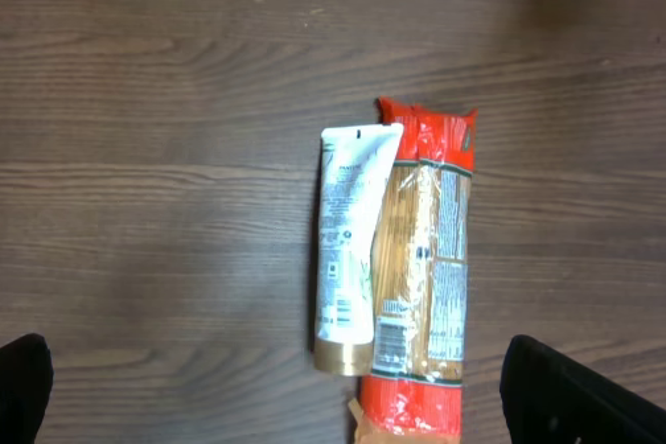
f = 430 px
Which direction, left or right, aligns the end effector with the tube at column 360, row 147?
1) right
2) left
1
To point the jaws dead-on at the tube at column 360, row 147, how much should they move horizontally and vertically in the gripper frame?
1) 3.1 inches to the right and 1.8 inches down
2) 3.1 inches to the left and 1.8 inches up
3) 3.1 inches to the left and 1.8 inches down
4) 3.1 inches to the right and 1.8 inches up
1
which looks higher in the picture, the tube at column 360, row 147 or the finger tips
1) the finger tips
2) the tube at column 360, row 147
2
